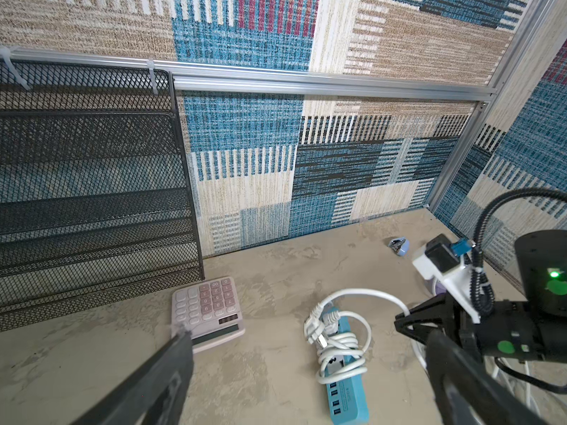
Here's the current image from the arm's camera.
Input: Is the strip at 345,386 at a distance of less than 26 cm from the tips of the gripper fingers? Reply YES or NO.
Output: NO
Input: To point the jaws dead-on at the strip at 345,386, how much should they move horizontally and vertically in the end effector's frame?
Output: right 5.3 cm, down 30.3 cm
